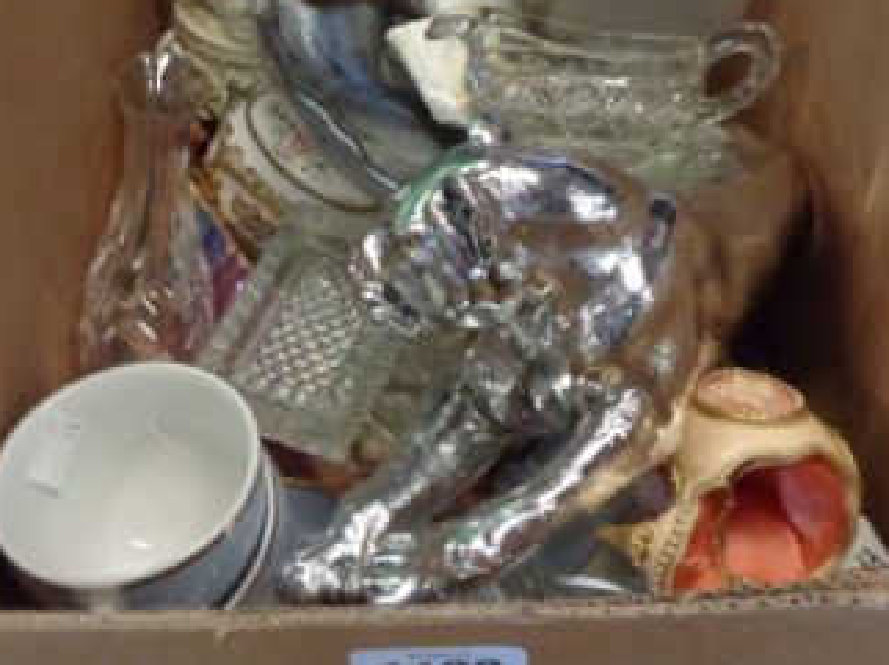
Q1. What width must the gripper clear to close on the silver lioness figurine @ (525, 362)?
[1] 6.7 cm
[2] 11.6 cm
[3] 34.7 cm
[4] 20.0 cm
A1. 2

Q2. What would you say the width of the gold trimmed ceramic jar @ (749, 492) is?
[1] 11.2 cm
[2] 3.8 cm
[3] 6.6 cm
A2. 3

Q3. gripper aperture needed for the glass candy dish @ (302, 346)?
[1] 5.3 cm
[2] 8.8 cm
A3. 2

Q4. At what distance from the camera does the silver lioness figurine @ (525, 362) appear?
[1] 36.1 cm
[2] 66.9 cm
[3] 123.8 cm
A4. 2

